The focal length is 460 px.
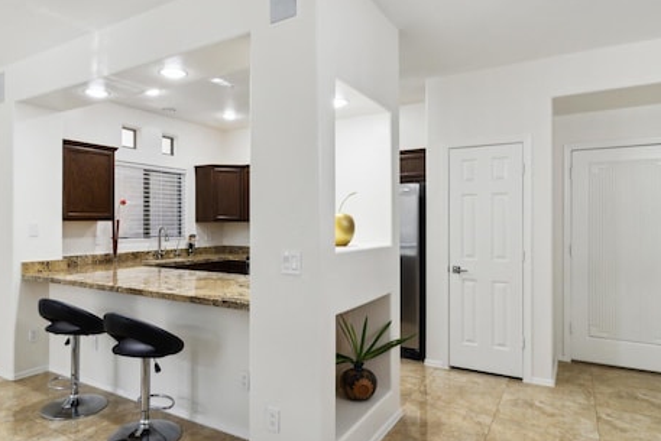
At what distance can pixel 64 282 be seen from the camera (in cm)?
344

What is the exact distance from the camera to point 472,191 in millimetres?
4462

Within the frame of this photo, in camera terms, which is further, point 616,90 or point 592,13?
point 616,90

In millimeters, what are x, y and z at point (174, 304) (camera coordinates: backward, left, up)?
(-3153, 1112, -595)

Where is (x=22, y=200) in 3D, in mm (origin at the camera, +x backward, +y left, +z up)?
(-3780, 2715, 178)

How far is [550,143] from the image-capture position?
163 inches

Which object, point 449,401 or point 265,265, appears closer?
point 265,265

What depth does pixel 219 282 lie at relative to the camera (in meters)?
3.27

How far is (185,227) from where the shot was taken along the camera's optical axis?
6295 millimetres

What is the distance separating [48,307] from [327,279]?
2.15 m

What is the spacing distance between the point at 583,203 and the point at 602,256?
539mm

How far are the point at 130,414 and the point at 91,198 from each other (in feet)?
7.67

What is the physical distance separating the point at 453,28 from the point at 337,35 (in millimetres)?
1314

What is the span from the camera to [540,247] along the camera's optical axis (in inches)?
165

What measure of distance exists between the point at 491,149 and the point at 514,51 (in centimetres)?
85

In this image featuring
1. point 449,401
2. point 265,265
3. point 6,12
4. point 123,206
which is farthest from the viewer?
point 123,206

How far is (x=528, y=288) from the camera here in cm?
421

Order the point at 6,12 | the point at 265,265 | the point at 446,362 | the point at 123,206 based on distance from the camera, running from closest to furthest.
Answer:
the point at 265,265 < the point at 6,12 < the point at 446,362 < the point at 123,206

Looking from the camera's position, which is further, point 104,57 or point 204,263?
point 204,263

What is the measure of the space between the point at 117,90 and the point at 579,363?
495cm

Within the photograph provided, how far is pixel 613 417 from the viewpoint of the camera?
3.51m

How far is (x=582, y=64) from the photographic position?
158 inches

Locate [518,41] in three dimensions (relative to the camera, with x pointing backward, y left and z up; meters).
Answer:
(-3.74, -1.43, 1.38)
